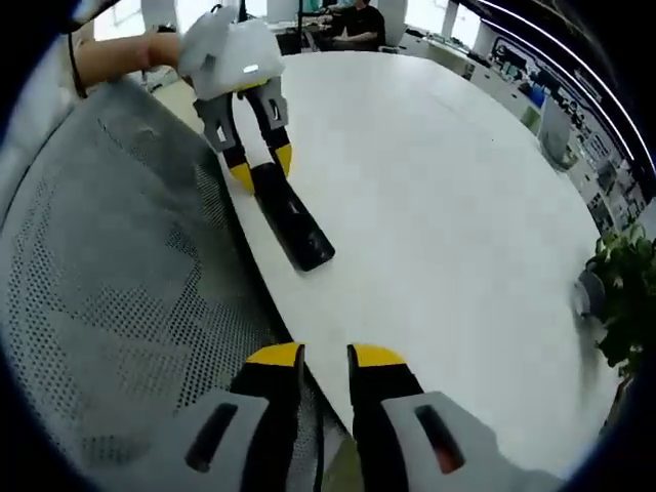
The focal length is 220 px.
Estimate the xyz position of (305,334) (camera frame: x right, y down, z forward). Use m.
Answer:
(-0.019, 0.083, 0.191)

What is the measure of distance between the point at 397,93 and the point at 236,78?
486 mm

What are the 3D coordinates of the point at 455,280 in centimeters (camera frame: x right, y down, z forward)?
(15.3, 4.0, 22.0)

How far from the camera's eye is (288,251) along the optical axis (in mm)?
226

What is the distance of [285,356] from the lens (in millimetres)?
89

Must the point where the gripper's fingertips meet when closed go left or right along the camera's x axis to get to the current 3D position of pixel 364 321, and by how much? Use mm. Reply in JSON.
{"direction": "right", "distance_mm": 26}

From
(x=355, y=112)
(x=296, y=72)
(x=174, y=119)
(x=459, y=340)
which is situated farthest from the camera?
(x=296, y=72)

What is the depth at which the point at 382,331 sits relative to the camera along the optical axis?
0.195 meters

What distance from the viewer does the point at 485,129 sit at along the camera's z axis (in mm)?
405

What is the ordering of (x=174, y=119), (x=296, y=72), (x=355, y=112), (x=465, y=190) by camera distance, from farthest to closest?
(x=296, y=72) > (x=355, y=112) > (x=465, y=190) > (x=174, y=119)

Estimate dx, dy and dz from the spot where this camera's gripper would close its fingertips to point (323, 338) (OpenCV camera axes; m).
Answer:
(-0.013, 0.031, 0.062)

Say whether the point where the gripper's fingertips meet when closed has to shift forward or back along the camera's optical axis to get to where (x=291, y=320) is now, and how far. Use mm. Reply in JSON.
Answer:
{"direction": "forward", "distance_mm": 68}

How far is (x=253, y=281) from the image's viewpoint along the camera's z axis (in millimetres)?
222

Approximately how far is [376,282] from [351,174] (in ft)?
0.489

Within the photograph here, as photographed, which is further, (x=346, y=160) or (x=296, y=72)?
(x=296, y=72)

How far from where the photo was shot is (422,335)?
0.633ft

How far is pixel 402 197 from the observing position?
268 mm

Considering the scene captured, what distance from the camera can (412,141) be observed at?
326 mm

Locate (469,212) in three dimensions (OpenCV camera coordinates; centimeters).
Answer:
(21.4, -5.0, 26.6)

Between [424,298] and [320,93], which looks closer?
[424,298]

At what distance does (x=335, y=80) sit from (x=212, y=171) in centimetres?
40.6

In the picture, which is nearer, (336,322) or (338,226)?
(336,322)

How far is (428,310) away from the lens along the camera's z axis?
205 millimetres

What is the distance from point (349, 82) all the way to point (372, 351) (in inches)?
22.94

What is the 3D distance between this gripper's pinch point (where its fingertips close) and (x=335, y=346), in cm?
7.1

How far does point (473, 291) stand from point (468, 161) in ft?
0.851

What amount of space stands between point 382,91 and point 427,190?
0.335 meters
